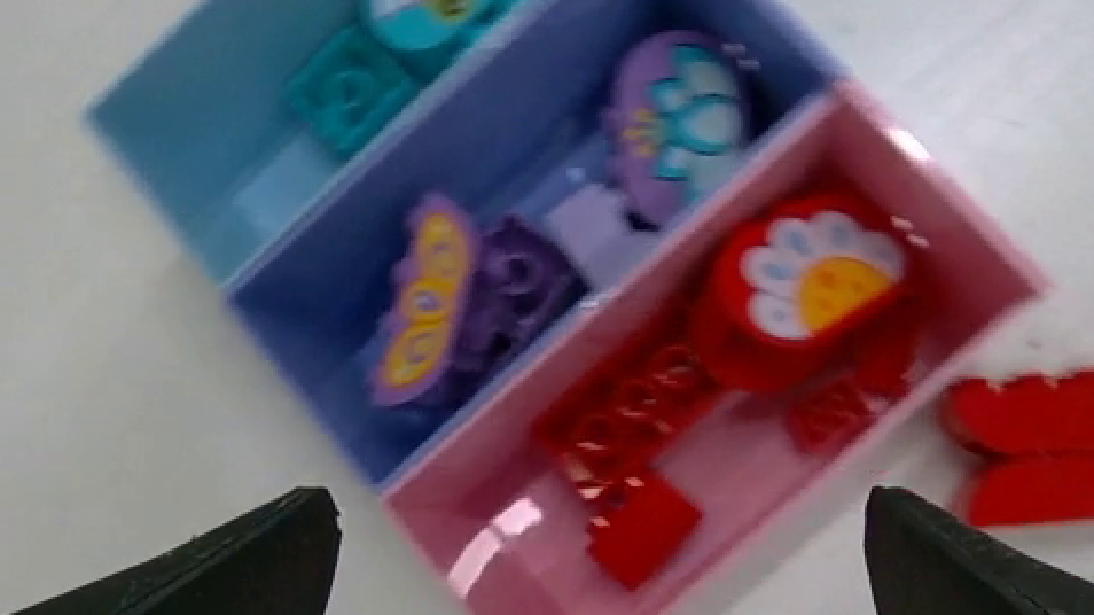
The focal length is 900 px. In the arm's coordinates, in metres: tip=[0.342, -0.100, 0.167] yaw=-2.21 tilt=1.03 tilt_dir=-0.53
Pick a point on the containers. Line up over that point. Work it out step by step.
Containers: pixel (489, 558)
Spot straight below the gripper: (678, 513)
Gap right in the picture ≈ -0.060 m
Gap up in the picture ≈ -0.013 m
Picture right, in the arm's axes = (cos(yaw), sin(yaw)) = (cos(-2.21), sin(-2.21)) = (-0.597, -0.803)
Picture up, in the arm's axes = (-sin(yaw), cos(yaw)) = (0.803, -0.597)
Move = gap right · picture right + gap up · picture up = -0.060 · (-0.597, -0.803) + (-0.013) · (0.803, -0.597) = (0.025, 0.056) m
New position = tip + move = (0.342, -0.100) + (0.025, 0.056) = (0.367, -0.044) m
Distance to move = √(0.025² + 0.056²) = 0.061 m
Lined up to begin with (within 0.02 m)? 0.061 ≥ 0.02, so no
